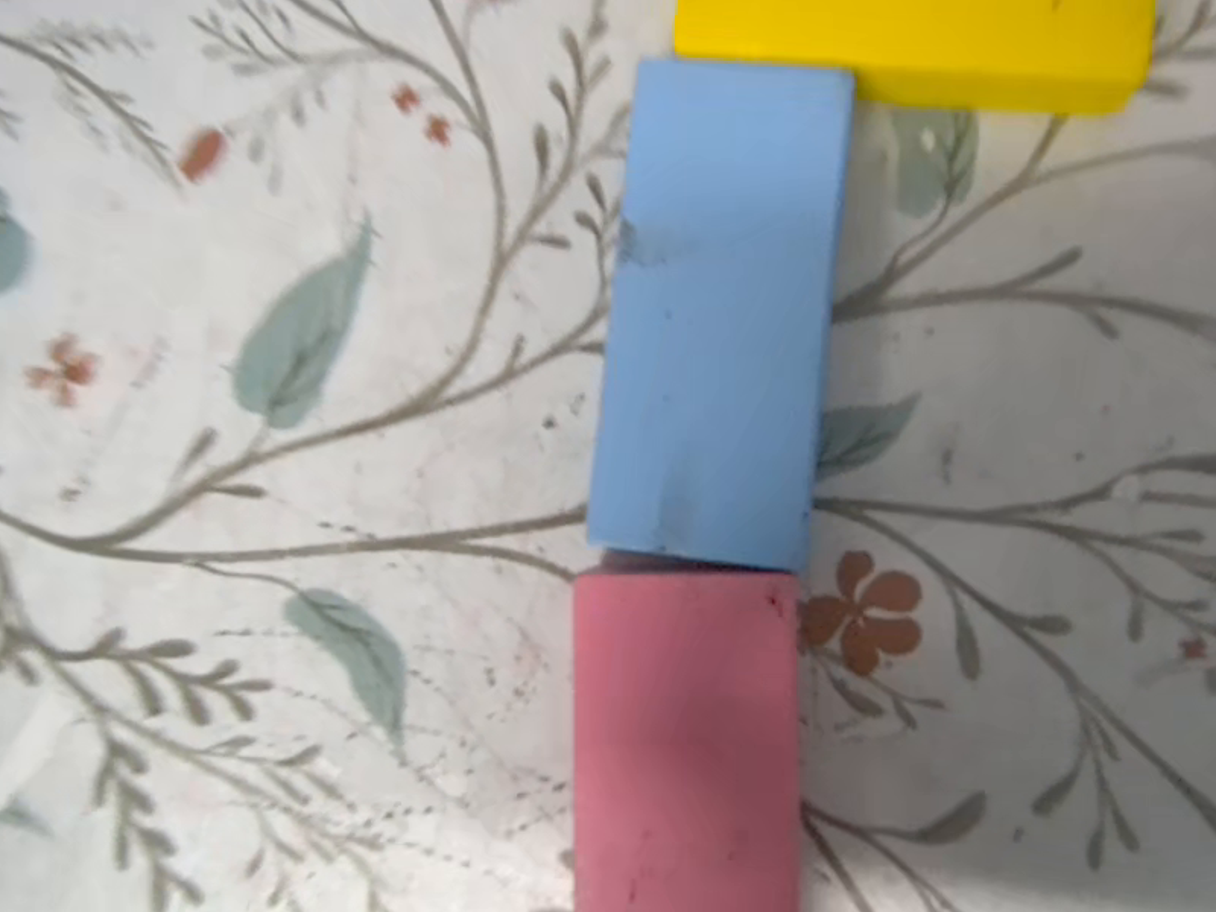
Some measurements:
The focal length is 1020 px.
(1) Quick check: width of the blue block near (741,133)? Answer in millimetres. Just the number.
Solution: 28
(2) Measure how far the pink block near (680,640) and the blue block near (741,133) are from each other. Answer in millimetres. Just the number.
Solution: 61
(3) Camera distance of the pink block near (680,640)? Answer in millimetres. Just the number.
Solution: 130
